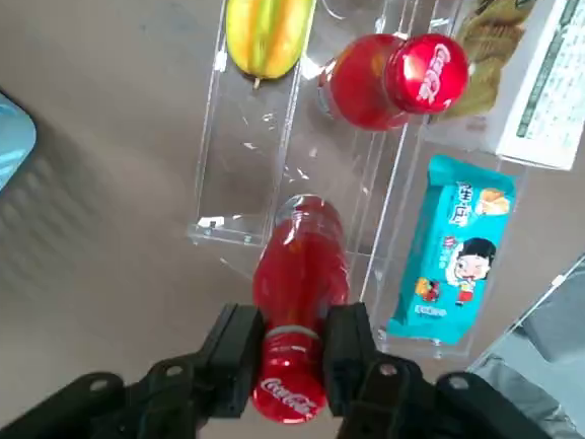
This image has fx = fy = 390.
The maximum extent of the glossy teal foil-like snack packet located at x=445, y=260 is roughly 11.8 cm.
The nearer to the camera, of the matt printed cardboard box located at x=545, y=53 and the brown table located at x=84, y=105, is the matt printed cardboard box.
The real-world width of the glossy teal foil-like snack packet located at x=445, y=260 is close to 5.0 cm.
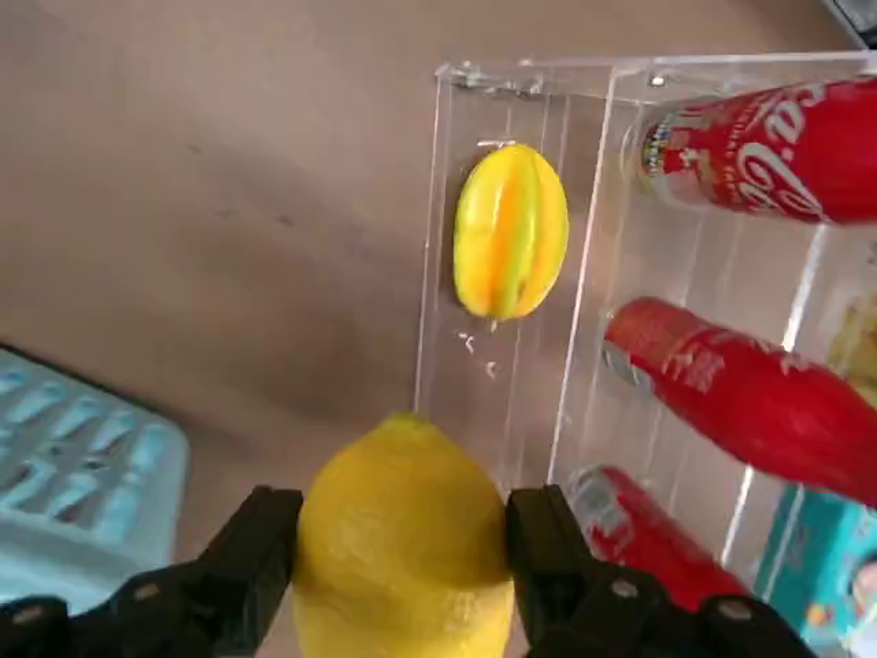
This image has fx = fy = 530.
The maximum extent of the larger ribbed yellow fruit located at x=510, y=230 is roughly 10.2 cm.
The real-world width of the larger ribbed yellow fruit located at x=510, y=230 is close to 6.9 cm.
